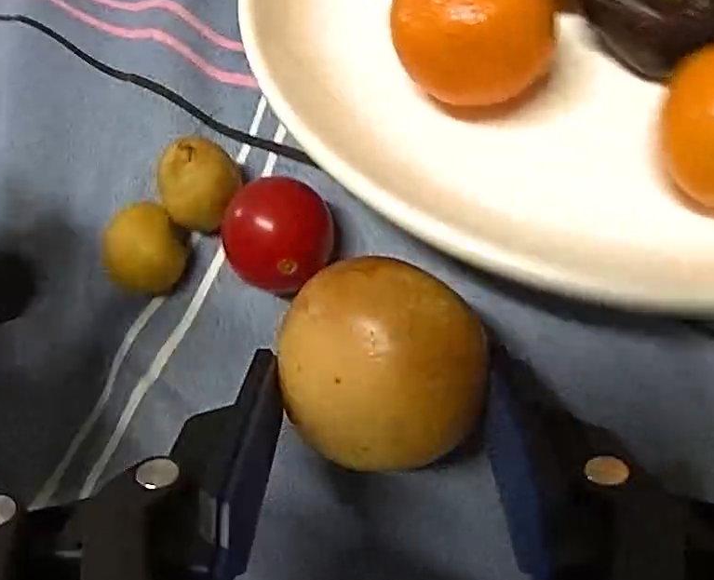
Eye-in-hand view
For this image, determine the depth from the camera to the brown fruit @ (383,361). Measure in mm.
104mm
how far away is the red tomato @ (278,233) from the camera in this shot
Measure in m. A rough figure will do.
0.14m
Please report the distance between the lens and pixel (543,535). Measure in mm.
70mm
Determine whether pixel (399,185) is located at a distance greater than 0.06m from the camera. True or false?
true
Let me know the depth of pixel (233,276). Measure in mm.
167mm
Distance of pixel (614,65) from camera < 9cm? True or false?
false
